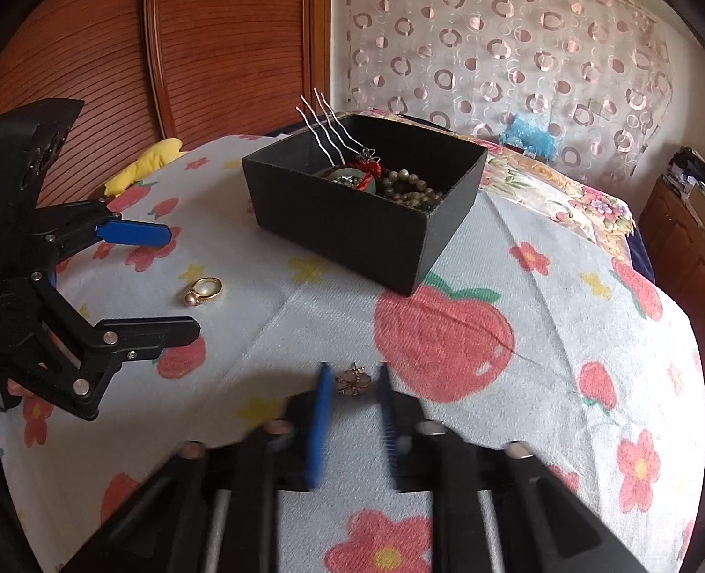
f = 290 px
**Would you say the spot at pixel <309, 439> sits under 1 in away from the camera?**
No.

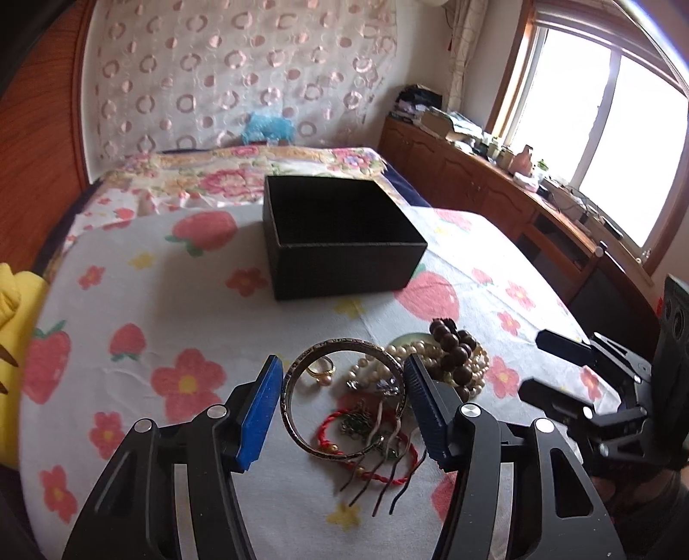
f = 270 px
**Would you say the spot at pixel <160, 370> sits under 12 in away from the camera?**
Yes.

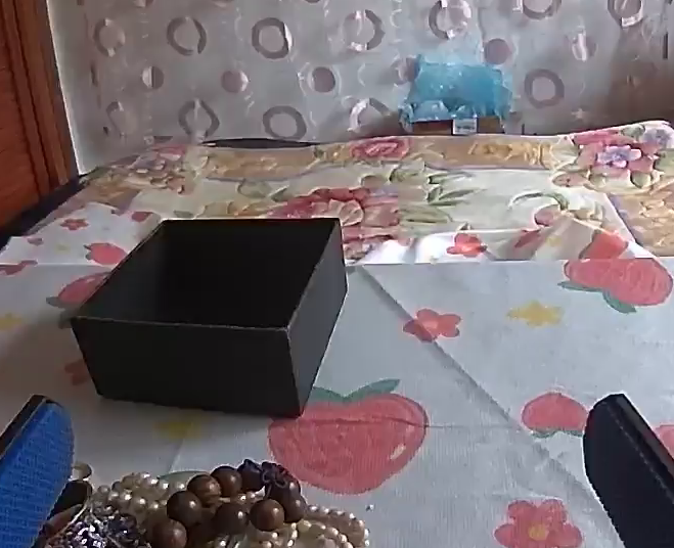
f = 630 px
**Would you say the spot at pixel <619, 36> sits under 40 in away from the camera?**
No.

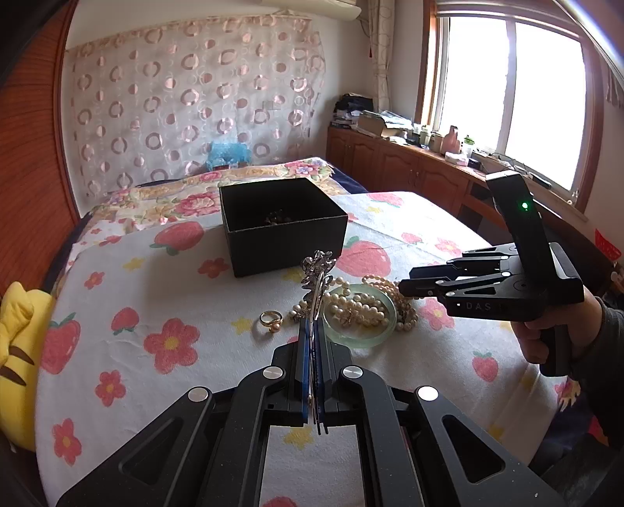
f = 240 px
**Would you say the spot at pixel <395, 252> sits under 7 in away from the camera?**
No.

